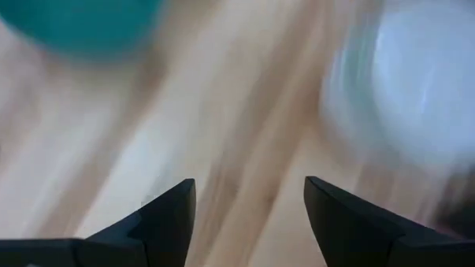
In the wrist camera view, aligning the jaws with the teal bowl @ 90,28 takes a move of 158 millimeters left and 80 millimeters up.
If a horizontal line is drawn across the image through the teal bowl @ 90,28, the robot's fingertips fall below it.
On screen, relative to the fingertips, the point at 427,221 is lower.
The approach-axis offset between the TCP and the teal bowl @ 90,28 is 205 millimeters.
